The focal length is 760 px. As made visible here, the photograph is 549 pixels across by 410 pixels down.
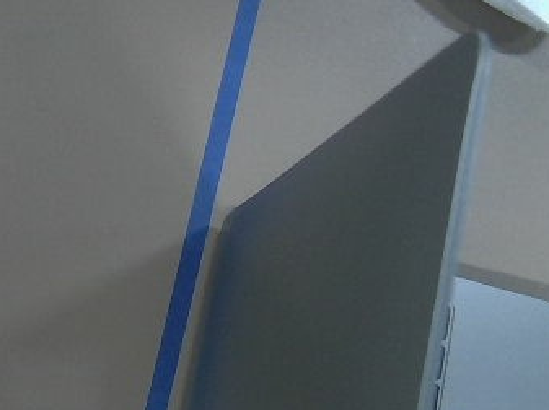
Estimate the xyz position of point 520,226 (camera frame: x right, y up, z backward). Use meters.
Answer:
(0.127, -0.012, -0.415)

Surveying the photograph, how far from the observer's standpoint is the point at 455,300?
0.388m

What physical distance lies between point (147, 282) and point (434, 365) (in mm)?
177

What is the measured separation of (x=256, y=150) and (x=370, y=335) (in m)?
0.173

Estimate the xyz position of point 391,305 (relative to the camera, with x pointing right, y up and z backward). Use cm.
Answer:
(2.9, -2.5, -19.0)

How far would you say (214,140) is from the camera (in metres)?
0.345

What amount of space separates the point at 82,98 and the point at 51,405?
0.131 m

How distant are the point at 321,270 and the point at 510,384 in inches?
8.03

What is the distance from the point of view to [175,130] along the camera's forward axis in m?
0.338

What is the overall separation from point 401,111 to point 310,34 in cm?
16.8

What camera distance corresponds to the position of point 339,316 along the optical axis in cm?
21.4

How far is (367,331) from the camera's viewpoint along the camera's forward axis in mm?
197

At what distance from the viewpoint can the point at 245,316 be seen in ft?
0.937

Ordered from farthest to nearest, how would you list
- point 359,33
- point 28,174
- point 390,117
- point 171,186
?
point 359,33, point 171,186, point 28,174, point 390,117

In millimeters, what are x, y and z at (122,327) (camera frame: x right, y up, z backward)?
(-64, -52, -314)

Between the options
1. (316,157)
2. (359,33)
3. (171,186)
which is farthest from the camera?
(359,33)

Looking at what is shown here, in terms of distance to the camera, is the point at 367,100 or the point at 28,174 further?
the point at 367,100

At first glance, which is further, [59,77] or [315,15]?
[315,15]

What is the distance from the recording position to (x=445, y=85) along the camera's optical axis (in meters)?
0.200

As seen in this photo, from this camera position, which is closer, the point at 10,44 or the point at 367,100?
the point at 10,44

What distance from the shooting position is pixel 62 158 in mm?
314

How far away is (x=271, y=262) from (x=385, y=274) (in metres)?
0.085

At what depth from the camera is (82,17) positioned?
1.074 ft
